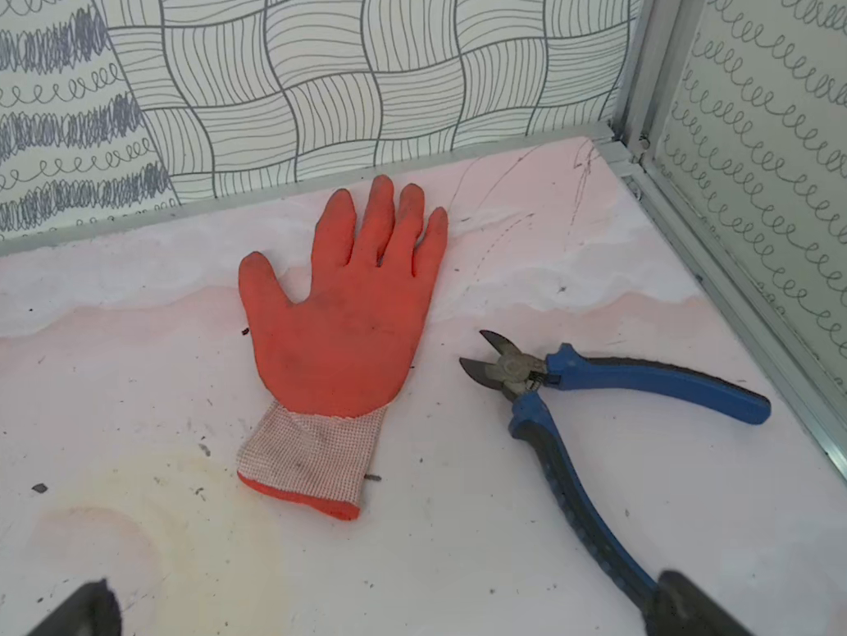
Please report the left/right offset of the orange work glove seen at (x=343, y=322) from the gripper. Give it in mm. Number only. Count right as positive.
-20

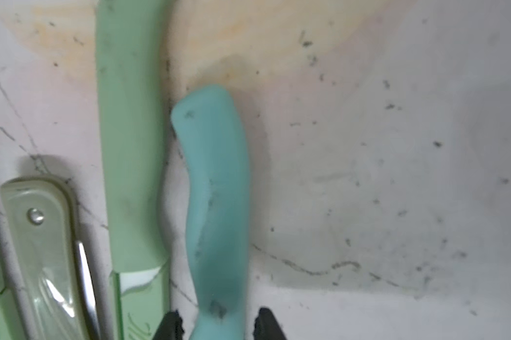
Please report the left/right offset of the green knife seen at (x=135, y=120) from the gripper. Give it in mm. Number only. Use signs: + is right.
-22

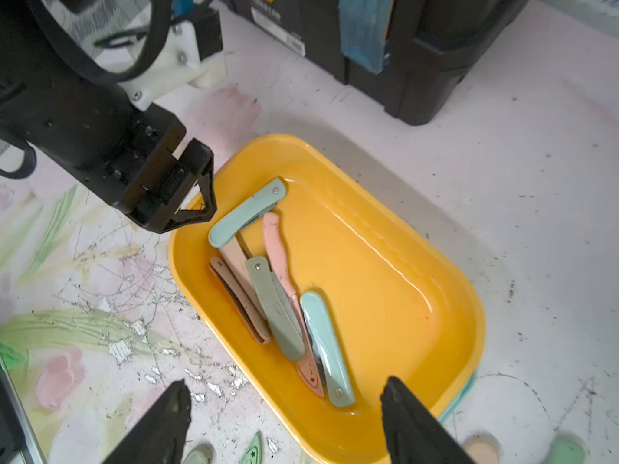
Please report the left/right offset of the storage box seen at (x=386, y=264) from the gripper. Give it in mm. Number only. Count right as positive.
+99

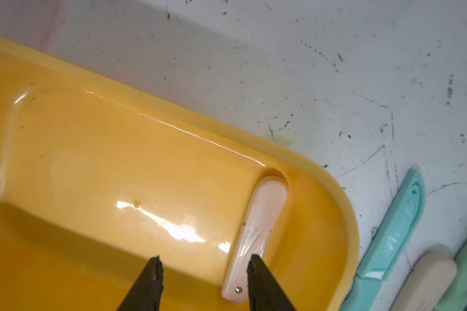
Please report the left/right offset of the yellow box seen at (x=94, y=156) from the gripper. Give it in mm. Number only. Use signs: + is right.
-83

